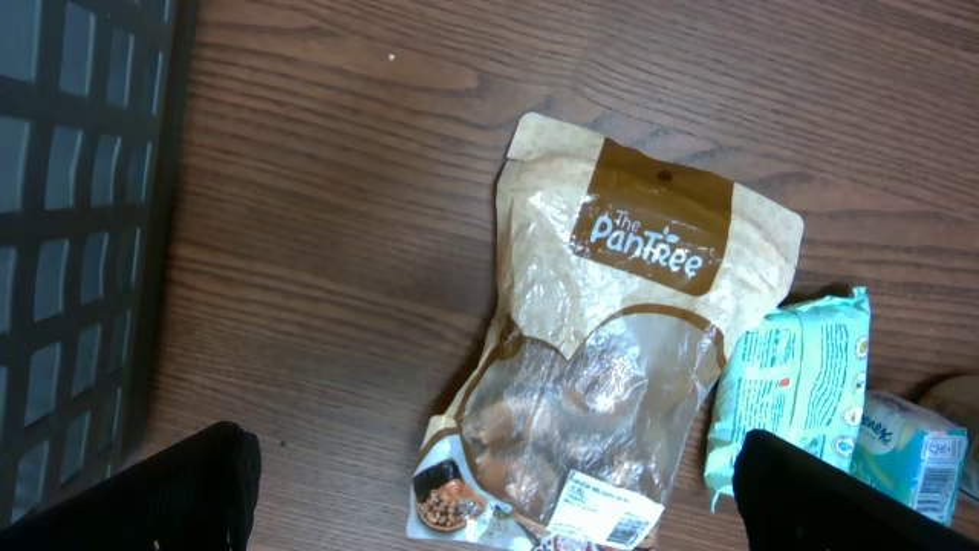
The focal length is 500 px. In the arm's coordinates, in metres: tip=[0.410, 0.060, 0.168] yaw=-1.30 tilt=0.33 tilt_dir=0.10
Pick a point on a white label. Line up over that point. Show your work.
White label: at (606, 515)
Going straight down, the gripper lands at: (470, 297)
Offset right in the picture ≈ 0.069 m
Offset up in the picture ≈ -0.104 m
Picture right, in the arm's axes = (cos(yaw), sin(yaw)) = (cos(-1.30), sin(-1.30)) = (0.267, -0.964)
Picture up, in the arm's axes = (-sin(yaw), cos(yaw)) = (0.964, 0.267)
Move = offset right × picture right + offset up × picture up = 0.069 × (0.267, -0.964) + (-0.104) × (0.964, 0.267) = (-0.082, -0.094) m
New position = tip + move = (0.410, 0.060) + (-0.082, -0.094) = (0.328, -0.034) m
Length of the move = √((-0.082)² + (-0.094)²) = 0.125 m
Lined up before moving (within 0.02 m)? 0.125 ≥ 0.02, so no
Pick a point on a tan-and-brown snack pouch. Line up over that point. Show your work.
Tan-and-brown snack pouch: at (647, 251)
Going straight down, the gripper lands at: (470, 297)
Offset right in the picture ≈ 0.082 m
Offset up in the picture ≈ 0.028 m
Picture right, in the arm's axes = (cos(yaw), sin(yaw)) = (cos(-1.30), sin(-1.30)) = (0.267, -0.964)
Picture up, in the arm's axes = (-sin(yaw), cos(yaw)) = (0.964, 0.267)
Move = offset right × picture right + offset up × picture up = 0.082 × (0.267, -0.964) + 0.028 × (0.964, 0.267) = (0.049, -0.072) m
New position = tip + move = (0.410, 0.060) + (0.049, -0.072) = (0.459, -0.012) m
Length of the move = √(0.049² + (-0.072)²) = 0.087 m
Lined up before moving (within 0.02 m)? 0.087 ≥ 0.02, so no
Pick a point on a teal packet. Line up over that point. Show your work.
Teal packet: at (793, 377)
Going straight down, the gripper lands at: (470, 297)
Offset right in the picture ≈ 0.165 m
Offset up in the picture ≈ -0.037 m
Picture right, in the arm's axes = (cos(yaw), sin(yaw)) = (cos(-1.30), sin(-1.30)) = (0.267, -0.964)
Picture up, in the arm's axes = (-sin(yaw), cos(yaw)) = (0.964, 0.267)
Move = offset right × picture right + offset up × picture up = 0.165 × (0.267, -0.964) + (-0.037) × (0.964, 0.267) = (0.008, -0.169) m
New position = tip + move = (0.410, 0.060) + (0.008, -0.169) = (0.418, -0.109) m
Length of the move = √(0.008² + (-0.169)²) = 0.169 m
Lined up before moving (within 0.02 m)? 0.169 ≥ 0.02, so no
